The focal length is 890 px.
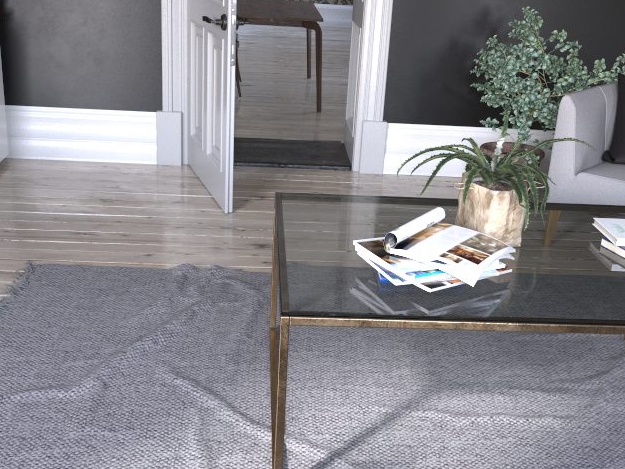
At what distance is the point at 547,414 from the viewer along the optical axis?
9.58 ft

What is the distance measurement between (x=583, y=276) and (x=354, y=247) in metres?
0.68

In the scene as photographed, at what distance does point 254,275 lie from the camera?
156 inches

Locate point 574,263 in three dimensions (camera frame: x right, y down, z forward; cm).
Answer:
(80, 9, 269)

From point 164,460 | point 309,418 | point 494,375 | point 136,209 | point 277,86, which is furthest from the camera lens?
point 277,86

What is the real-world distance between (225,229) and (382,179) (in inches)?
57.7

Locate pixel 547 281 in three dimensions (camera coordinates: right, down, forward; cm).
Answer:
(67, 13, 253)

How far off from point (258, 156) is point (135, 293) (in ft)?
7.97

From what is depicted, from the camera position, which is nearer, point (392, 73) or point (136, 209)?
point (136, 209)

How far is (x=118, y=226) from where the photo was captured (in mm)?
4531

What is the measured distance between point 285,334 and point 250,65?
803 centimetres

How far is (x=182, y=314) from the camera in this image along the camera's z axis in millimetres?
3465

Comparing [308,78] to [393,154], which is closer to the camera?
[393,154]

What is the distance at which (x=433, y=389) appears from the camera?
120 inches

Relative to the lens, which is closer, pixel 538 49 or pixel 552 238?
pixel 552 238

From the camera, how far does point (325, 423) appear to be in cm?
279

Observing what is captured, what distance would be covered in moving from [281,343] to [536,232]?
44.5 inches

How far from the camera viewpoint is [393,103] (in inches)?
225

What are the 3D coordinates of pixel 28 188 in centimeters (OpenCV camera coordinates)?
(-160, -26, 507)

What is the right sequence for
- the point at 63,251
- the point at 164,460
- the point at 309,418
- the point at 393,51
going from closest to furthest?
the point at 164,460 < the point at 309,418 < the point at 63,251 < the point at 393,51

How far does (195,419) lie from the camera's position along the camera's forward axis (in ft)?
9.07

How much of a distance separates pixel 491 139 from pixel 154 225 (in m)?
2.39

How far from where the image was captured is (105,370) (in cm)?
300
